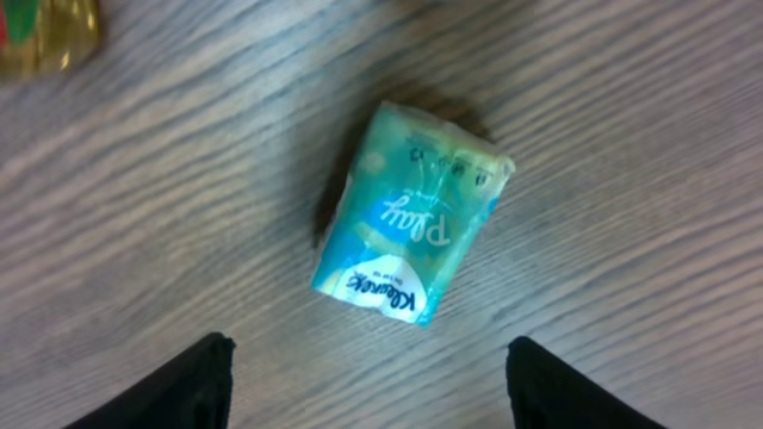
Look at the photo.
Depth to the yellow drink bottle seen at (48, 29), please. Tell me briefly.
=> 0.131 m.
What's the distance from my viewpoint to the small teal Kleenex tissue pack seen at (411, 227)? Tell me briefly.
=> Looks like 0.135 m.
How far would I have to move to get from the yellow drink bottle seen at (48, 29) to the small teal Kleenex tissue pack seen at (411, 227) in a straight line? Tell me briefly.
=> Somewhere around 0.142 m.
What's your best estimate of how long the small teal Kleenex tissue pack seen at (411, 227) is? Tell me briefly.
=> Estimated 0.075 m.
Would a ruler show the small teal Kleenex tissue pack seen at (411, 227) as wider than 0.02 m? True or false?
=> True
